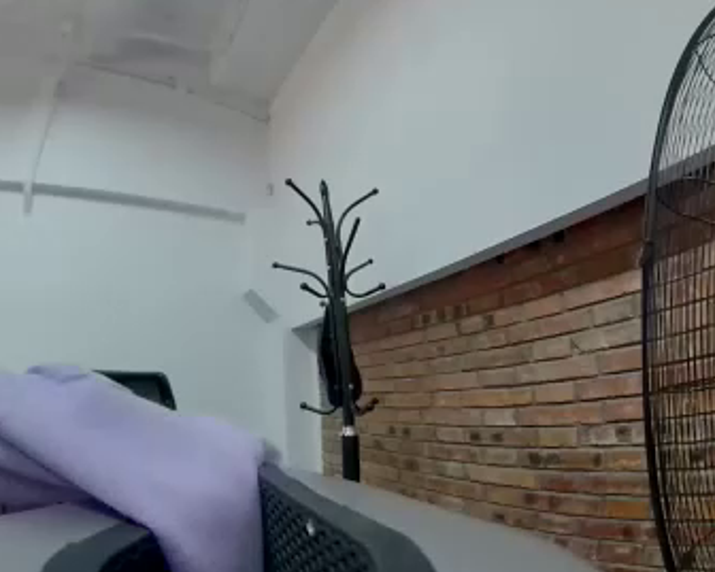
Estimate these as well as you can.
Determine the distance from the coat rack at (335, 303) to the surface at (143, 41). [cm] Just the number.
215.0
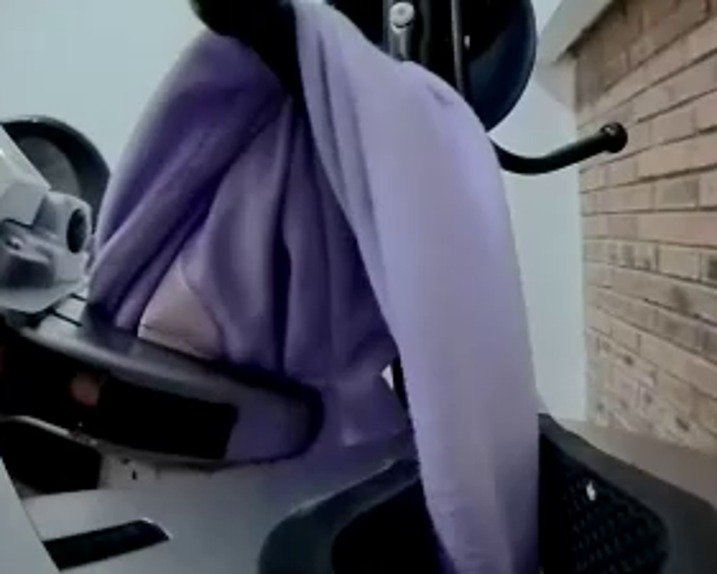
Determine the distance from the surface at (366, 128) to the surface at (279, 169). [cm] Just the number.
3.8
